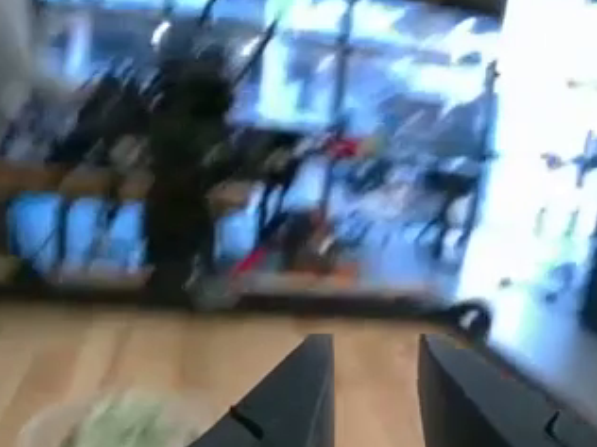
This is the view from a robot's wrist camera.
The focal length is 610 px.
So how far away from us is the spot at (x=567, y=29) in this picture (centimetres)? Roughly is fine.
Roughly 443 centimetres

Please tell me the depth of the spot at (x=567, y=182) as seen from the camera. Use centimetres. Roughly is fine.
Roughly 455 centimetres

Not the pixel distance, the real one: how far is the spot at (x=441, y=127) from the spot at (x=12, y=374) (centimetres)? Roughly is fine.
Roughly 418 centimetres

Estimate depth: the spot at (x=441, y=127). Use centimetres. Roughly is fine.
Roughly 445 centimetres

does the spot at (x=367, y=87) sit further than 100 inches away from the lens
Yep

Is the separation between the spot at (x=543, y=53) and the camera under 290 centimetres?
Nope

